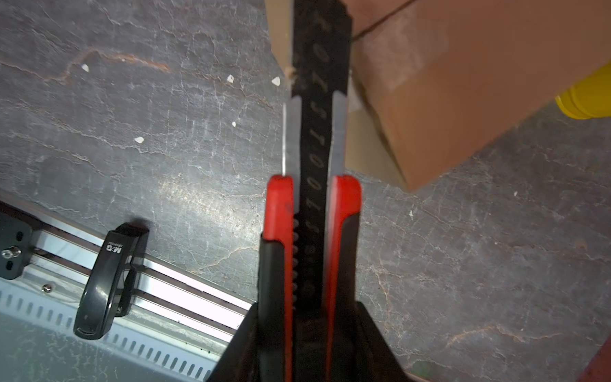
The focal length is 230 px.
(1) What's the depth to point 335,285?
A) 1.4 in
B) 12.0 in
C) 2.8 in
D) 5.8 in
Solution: C
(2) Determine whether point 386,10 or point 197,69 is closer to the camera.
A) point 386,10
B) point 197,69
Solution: A
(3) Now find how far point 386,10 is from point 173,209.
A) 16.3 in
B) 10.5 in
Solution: B
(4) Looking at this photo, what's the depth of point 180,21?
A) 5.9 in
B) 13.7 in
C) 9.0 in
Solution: C
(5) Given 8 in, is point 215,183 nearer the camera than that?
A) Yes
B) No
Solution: B
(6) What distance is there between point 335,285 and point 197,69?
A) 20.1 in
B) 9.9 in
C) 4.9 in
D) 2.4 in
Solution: B
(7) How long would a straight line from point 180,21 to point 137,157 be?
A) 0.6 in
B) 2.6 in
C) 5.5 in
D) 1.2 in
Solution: C
